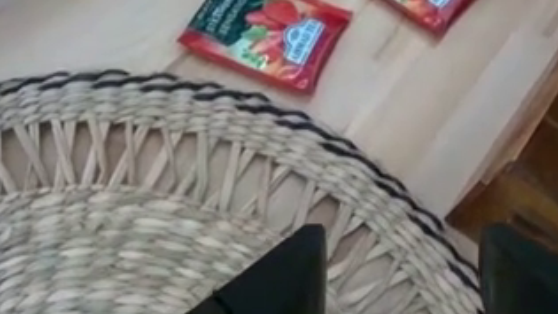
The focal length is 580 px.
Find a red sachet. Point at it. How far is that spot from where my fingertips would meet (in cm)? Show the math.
Where the fingertips would meet: pixel (407, 251), depth ≈ 11.0 cm
Red sachet: pixel (263, 29), depth ≈ 30.6 cm
Ahead = object depth - fingertip depth = 30.6 - 11.0 = 19.6 cm
Right of the fingertips ≈ -5.9 cm
Down from the fingertips ≈ -8.4 cm
Straight-line distance = sqrt(ahead^2 + right^2 + down^2) = sqrt(19.6^2 + (-5.9)^2 + (-8.4)^2) = 22.1 cm
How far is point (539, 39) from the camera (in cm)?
34.5
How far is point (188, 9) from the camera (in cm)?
31.1
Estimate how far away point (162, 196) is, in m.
0.256
